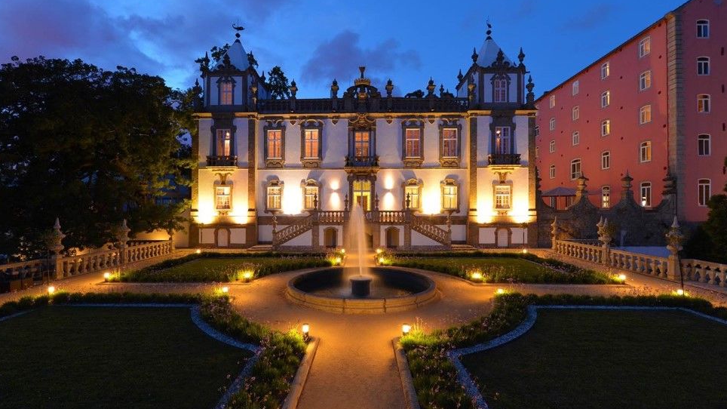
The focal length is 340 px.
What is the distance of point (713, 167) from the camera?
26.2 meters

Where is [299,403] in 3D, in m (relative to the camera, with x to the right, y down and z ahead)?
(-1.05, 3.25, 5.51)

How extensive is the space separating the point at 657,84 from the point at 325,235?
2907 centimetres

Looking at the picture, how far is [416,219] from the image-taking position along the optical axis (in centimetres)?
2598

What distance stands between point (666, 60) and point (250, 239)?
35.3m

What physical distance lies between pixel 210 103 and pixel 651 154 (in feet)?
118

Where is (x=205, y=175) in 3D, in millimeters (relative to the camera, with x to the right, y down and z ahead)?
(-12689, -2326, 27055)

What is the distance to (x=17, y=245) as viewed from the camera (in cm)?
1537

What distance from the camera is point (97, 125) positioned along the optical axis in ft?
54.1

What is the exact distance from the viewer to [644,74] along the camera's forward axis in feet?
95.3

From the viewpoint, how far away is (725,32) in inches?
1048

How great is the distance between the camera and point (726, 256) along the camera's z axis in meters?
15.5

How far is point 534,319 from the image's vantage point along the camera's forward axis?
31.3ft

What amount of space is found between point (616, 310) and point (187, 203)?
25.4 meters

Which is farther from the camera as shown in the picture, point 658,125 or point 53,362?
point 658,125

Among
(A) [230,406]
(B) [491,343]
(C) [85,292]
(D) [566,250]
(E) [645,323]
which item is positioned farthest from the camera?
(D) [566,250]

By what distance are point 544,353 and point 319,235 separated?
19653mm

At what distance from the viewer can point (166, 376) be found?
607 cm

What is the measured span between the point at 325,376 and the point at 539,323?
624cm

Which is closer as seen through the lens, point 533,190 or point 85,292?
point 85,292

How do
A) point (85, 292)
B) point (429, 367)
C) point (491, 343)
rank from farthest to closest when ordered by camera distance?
point (85, 292) → point (491, 343) → point (429, 367)

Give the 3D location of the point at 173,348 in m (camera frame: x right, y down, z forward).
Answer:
(-4.22, 3.18, 7.40)

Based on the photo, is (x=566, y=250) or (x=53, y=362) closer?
(x=53, y=362)
